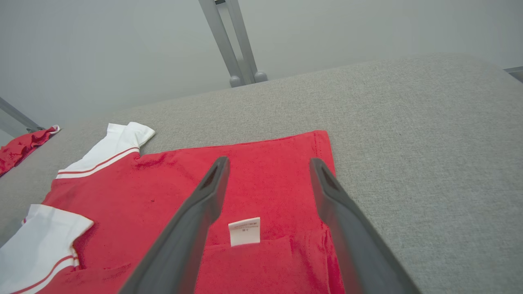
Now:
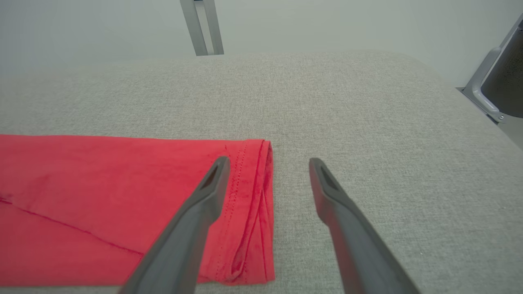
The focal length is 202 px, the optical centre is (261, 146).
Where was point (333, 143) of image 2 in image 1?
[412, 206]
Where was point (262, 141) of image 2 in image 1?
hidden
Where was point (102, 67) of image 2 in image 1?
[152, 114]
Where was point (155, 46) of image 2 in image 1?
[190, 72]
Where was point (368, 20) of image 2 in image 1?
[414, 10]
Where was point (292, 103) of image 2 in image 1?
[354, 152]
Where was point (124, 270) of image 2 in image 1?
out of view
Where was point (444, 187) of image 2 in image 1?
out of view
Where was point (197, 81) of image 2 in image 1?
[246, 128]
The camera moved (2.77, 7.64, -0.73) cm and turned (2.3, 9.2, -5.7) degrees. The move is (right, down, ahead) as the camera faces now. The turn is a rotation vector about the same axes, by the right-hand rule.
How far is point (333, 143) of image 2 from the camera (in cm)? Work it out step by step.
In image 1: (412, 206)
Lens distortion: small
Corrected for the turn = (412, 206) rotated by (-2.3, -9.2, 5.7) degrees = (362, 221)
Parallax in y = 221 - 143 = 78 px
Pixels from centre = 221 - 146 = 75 px
Depth = (focal length * move down - pixels from centre * move ahead) / parallax = (202 * 7.64 - 75 * (-0.73)) / 78 = (1543.28 - (-54.75)) / 78 = 1598.03 / 78 = 20.5 cm
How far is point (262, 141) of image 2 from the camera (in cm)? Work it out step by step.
In image 1: hidden, so can't triangulate
Depth ≈ 18.1 cm
